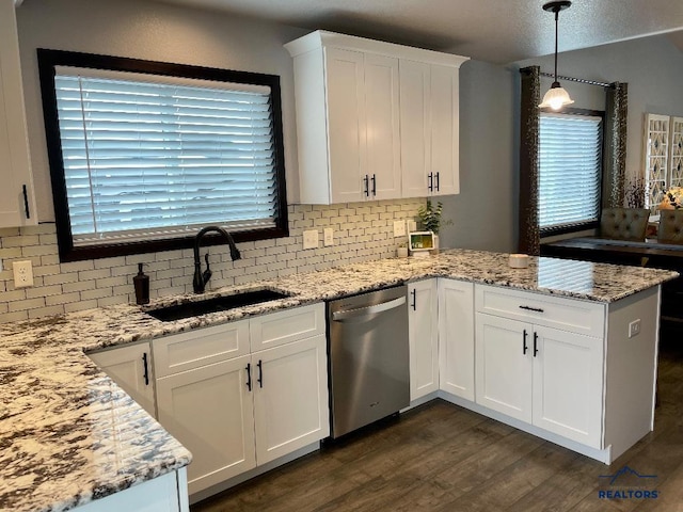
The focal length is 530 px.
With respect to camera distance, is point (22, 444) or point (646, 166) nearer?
point (22, 444)

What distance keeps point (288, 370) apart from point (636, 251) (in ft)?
11.3

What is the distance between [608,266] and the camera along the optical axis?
3.25m

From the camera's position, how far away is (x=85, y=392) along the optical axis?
1.60 meters

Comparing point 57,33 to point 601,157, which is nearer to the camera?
point 57,33

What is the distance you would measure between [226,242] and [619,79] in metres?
5.23

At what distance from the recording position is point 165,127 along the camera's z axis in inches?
113

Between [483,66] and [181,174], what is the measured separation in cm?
279

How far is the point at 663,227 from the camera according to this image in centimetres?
527

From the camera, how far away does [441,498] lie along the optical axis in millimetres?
2506

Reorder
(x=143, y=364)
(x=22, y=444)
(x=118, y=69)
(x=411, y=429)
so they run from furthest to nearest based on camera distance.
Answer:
1. (x=411, y=429)
2. (x=118, y=69)
3. (x=143, y=364)
4. (x=22, y=444)

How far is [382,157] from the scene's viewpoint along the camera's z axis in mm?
3412

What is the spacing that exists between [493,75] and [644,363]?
271cm

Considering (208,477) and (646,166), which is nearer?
(208,477)

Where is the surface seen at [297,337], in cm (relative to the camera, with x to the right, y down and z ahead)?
(-23, 43, 275)

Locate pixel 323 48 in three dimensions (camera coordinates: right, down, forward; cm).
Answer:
(-10, -120, 305)

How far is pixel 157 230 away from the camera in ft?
9.46

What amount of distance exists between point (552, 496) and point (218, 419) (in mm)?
1622

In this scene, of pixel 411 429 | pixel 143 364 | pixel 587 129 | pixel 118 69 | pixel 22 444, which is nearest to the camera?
pixel 22 444

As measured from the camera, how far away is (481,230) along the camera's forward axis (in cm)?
459

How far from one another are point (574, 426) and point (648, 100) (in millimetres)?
5398

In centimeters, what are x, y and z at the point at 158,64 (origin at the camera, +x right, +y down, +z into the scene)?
(-97, -101, 278)

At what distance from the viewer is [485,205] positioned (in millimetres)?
4590
